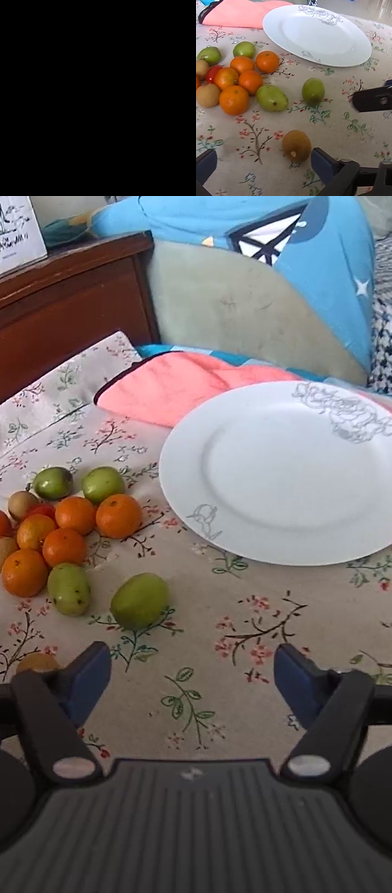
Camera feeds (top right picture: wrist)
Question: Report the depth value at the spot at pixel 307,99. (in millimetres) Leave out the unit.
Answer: 215

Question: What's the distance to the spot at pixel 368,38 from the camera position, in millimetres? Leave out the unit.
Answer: 388

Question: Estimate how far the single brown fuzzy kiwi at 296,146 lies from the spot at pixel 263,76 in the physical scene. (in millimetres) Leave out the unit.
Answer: 118

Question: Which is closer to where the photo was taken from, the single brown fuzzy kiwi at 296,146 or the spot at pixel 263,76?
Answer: single brown fuzzy kiwi at 296,146

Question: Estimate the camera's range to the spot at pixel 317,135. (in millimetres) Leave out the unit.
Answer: 201

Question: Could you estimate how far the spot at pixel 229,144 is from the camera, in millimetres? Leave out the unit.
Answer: 178

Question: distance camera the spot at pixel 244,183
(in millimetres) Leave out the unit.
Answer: 155

